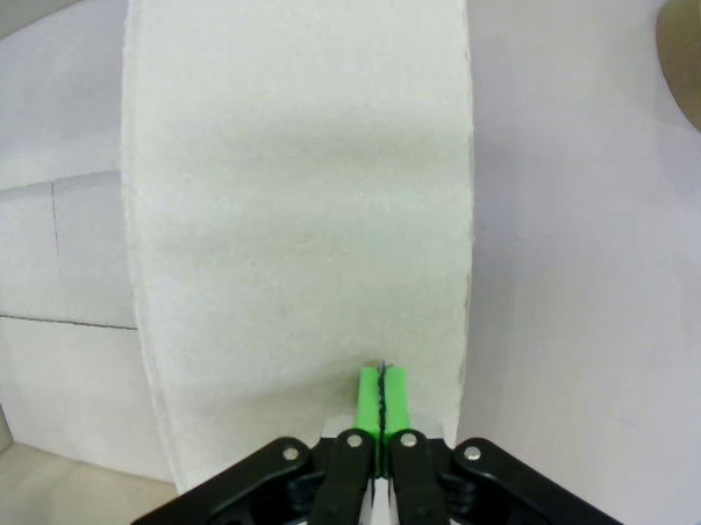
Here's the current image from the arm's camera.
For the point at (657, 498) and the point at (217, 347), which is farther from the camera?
the point at (657, 498)
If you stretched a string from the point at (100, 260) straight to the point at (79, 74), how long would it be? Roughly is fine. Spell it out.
twelve centimetres
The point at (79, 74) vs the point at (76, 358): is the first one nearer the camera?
yep
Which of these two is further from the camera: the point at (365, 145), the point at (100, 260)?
the point at (100, 260)
